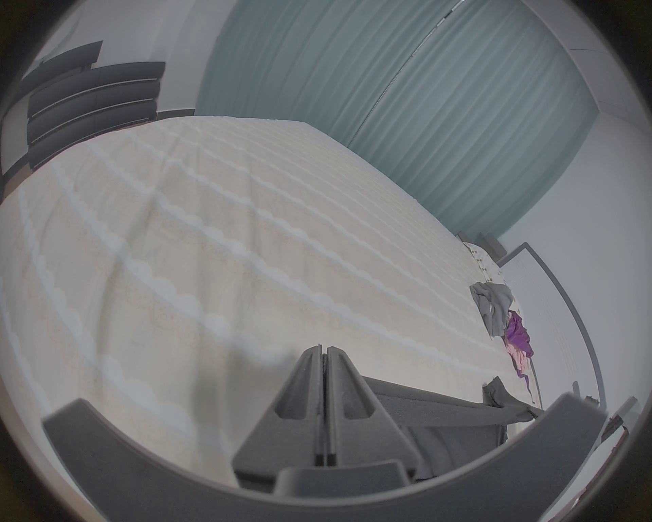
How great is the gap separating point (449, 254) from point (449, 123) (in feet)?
3.67

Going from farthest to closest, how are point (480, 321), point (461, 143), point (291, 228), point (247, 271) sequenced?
1. point (461, 143)
2. point (480, 321)
3. point (291, 228)
4. point (247, 271)

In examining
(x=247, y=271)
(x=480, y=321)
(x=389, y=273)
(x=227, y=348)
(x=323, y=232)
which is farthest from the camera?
(x=480, y=321)

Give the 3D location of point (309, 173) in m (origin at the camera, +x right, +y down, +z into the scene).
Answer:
(-0.037, -0.212, 0.400)

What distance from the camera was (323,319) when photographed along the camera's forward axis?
0.18 metres

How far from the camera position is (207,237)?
0.16 meters

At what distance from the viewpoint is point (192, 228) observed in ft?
0.52

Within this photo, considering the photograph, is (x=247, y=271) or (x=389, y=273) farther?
(x=389, y=273)

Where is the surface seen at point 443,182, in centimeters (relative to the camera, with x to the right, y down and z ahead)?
(99.8, -66.5, 124.1)

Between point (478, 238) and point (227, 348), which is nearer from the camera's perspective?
point (227, 348)

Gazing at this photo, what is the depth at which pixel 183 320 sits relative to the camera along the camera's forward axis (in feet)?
0.36

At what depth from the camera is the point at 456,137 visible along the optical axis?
0.99m

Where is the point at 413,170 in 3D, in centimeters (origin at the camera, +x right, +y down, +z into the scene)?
(72.4, -74.2, 125.5)

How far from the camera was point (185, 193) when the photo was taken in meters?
0.18

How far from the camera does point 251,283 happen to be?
6.38 inches

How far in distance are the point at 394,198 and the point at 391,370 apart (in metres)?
0.69

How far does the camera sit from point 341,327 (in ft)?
0.61

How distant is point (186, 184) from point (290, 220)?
155 millimetres

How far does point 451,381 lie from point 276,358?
0.935ft

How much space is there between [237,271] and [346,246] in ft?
0.57

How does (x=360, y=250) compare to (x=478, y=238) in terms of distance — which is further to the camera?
(x=478, y=238)

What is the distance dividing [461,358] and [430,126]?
1.51m

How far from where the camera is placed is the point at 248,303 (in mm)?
149
